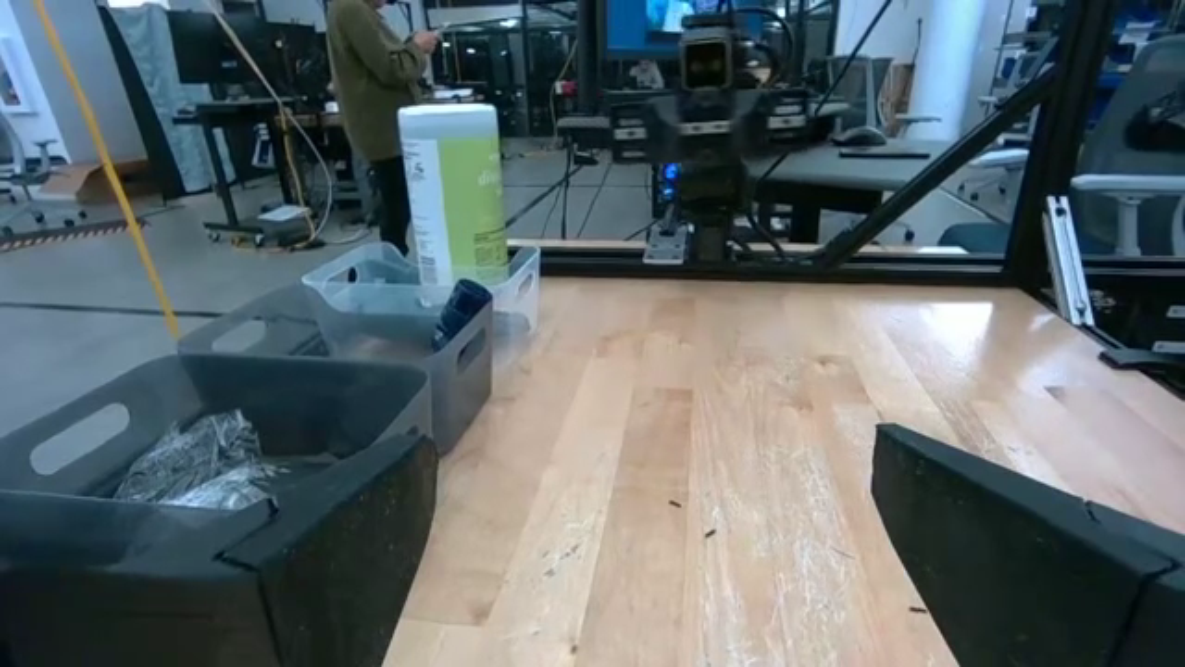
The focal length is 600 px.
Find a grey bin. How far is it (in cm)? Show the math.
Position in the image: (269, 330)
Edge pixels: (257, 299), (489, 388)
Span in the image = √((489 - 257)² + (388 - 299)²) = 248 px
Actual span ≈ 21.3 cm
Distance from the camera = focal length · actual span / span in the image = 600 · 21.3 / 248 = 51.5 cm
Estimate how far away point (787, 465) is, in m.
0.401
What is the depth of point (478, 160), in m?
0.651
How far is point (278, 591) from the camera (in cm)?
6.2
